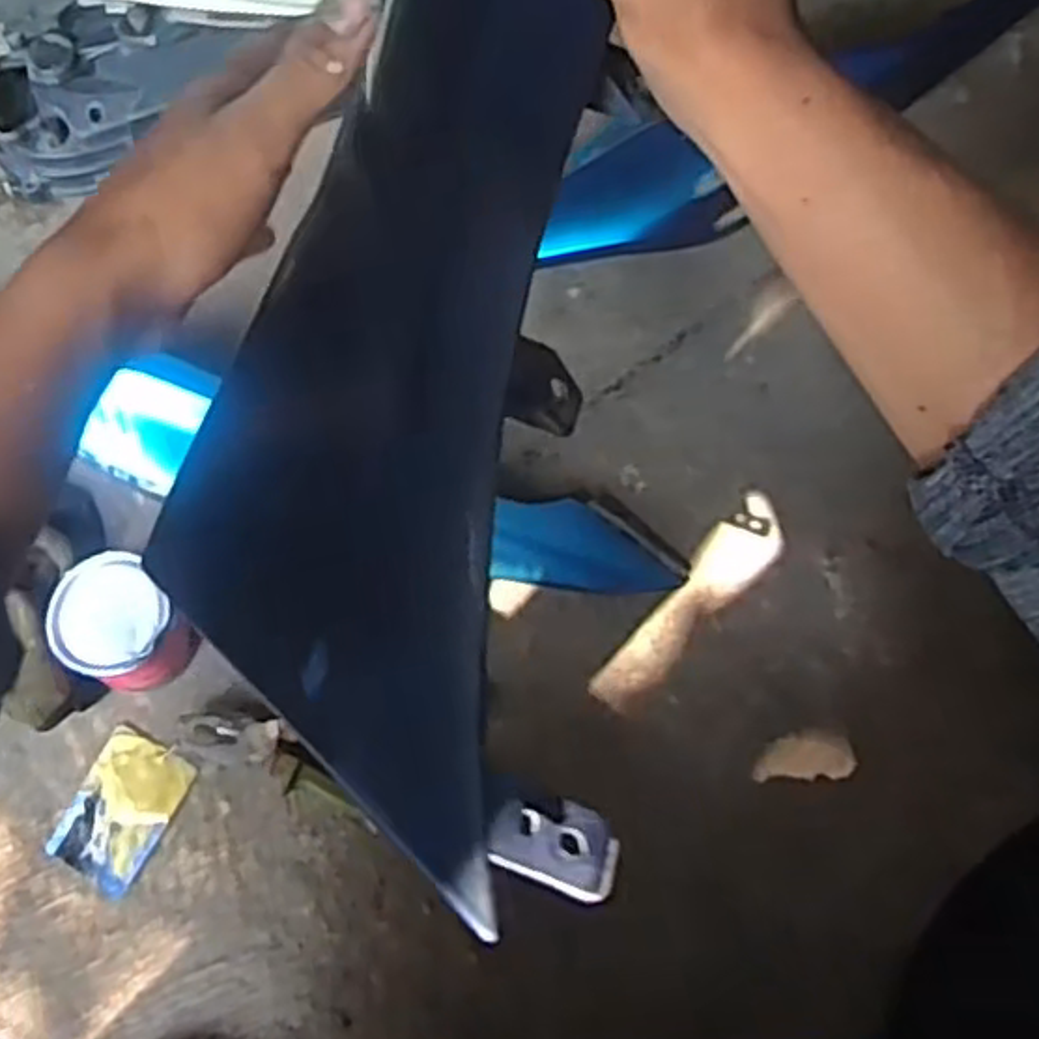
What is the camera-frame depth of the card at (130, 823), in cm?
66.8
